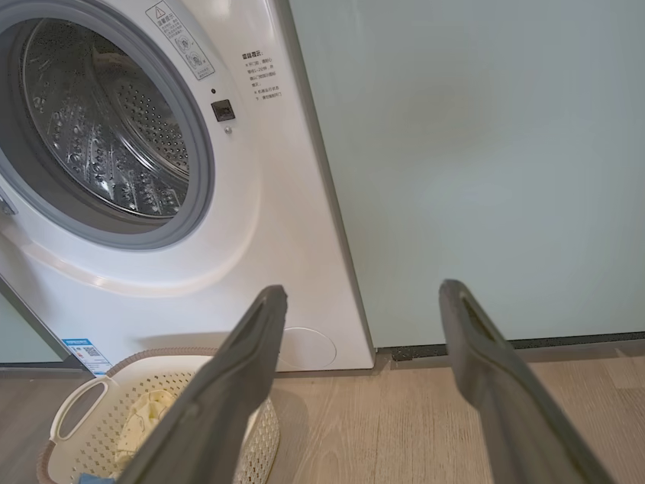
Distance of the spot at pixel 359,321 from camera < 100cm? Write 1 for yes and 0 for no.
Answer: 1
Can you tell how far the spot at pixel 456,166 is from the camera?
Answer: 41.8cm.
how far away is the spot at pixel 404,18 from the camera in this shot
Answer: 34.6cm.
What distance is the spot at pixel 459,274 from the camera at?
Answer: 50.4cm.
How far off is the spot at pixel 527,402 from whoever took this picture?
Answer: 6.6cm.
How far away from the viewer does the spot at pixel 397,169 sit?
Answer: 43.3cm.
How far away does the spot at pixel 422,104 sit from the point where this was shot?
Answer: 38.7cm.
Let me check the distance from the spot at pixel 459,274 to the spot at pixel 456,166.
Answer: 16.2cm.
